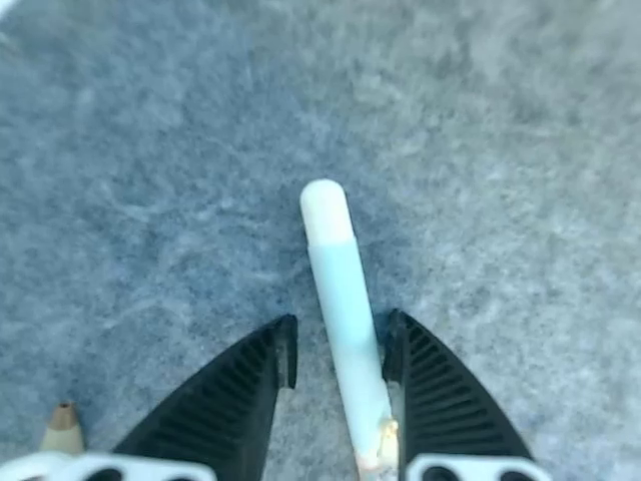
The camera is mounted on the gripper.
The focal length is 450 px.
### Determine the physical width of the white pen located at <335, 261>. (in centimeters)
1.3 centimeters

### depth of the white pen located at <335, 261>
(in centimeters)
11.5 centimeters

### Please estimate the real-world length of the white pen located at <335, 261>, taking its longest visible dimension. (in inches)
3.0 inches

